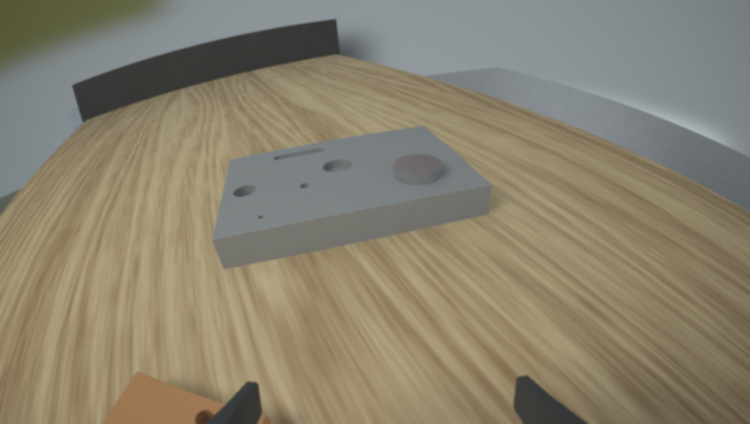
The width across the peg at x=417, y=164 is 4.0 cm.
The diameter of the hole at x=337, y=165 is 2.7 cm.
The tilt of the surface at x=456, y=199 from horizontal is 90 degrees.
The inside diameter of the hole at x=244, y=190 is 2.1 cm.
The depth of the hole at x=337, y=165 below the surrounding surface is 0.8 cm.
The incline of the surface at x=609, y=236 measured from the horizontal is 0 degrees.
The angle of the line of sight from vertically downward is 58 degrees.
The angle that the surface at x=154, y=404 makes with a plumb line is 90 degrees.
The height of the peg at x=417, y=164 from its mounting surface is 0.9 cm.
